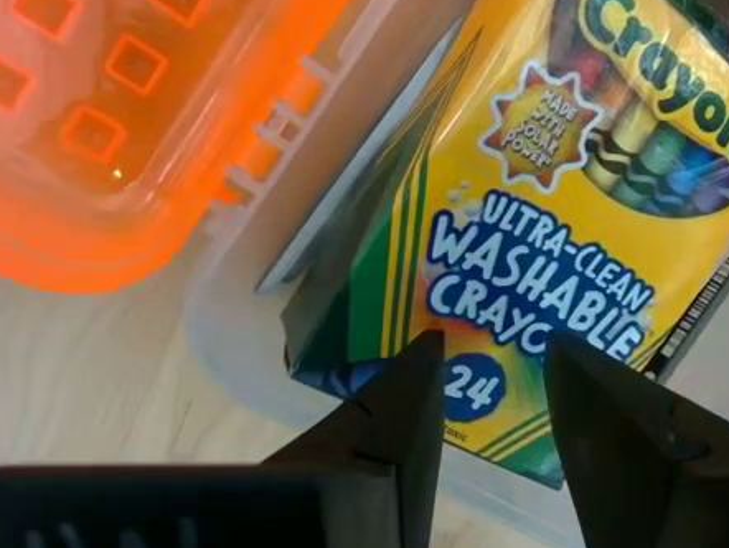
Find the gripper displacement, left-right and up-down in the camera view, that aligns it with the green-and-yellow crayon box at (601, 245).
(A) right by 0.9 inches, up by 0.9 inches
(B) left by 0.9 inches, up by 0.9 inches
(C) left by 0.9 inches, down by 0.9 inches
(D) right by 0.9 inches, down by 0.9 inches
A
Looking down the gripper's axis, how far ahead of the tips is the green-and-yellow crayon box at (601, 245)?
0.2 inches
